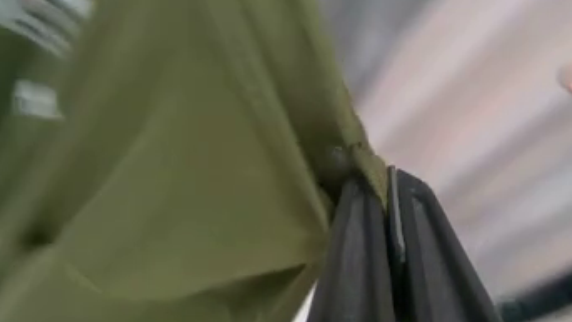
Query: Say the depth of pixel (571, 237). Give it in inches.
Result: Depth: 43.7 in.
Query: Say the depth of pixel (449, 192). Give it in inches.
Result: Depth: 48.8 in.
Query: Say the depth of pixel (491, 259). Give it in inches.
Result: Depth: 49.0 in.
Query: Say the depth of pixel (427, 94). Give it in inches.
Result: Depth: 48.2 in.
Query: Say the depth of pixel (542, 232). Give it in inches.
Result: Depth: 45.0 in.
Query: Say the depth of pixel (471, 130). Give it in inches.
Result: Depth: 46.5 in.
